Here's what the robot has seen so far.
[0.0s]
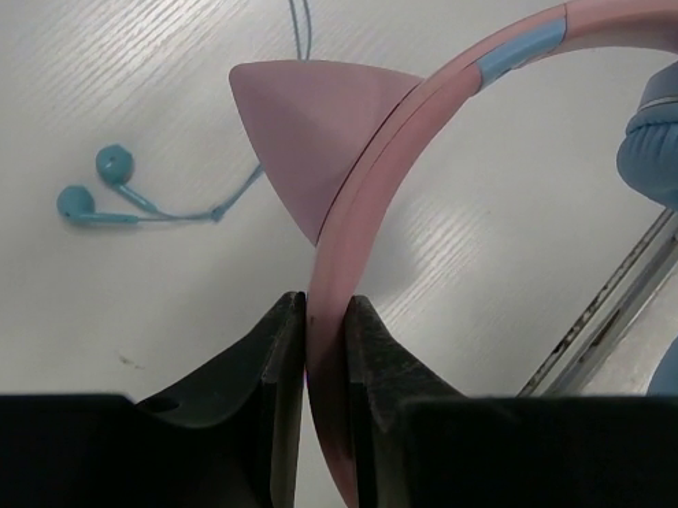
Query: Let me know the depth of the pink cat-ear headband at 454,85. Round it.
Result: 0.13 meters or so.
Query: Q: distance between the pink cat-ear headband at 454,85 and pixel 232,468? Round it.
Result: About 0.10 meters, straight-line.
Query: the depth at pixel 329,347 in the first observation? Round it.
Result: 0.12 meters from the camera.
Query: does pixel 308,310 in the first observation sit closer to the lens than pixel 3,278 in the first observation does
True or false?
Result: true
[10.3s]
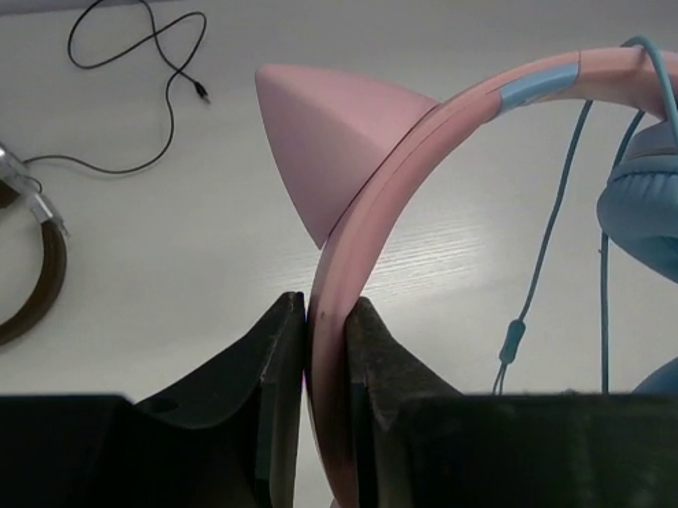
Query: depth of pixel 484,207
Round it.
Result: It's about 0.57 meters away.
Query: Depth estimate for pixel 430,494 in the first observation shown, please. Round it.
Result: It's about 0.03 meters away.
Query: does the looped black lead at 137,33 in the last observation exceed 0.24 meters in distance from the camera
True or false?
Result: true
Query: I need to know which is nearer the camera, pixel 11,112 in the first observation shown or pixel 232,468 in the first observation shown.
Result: Pixel 232,468 in the first observation shown is closer.
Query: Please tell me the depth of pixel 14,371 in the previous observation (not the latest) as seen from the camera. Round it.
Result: Its depth is about 0.26 meters.
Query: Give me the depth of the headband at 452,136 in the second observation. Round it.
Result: The depth is 0.13 meters.
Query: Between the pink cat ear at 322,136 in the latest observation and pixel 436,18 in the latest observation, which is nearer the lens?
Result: Going with the pink cat ear at 322,136 in the latest observation.
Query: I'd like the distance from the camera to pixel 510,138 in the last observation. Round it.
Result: 0.60 meters or so.
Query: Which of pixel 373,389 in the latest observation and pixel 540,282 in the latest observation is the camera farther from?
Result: Pixel 540,282 in the latest observation, it's more distant.
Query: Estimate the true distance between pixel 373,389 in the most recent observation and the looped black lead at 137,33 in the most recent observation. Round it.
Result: It comes to 0.60 meters.
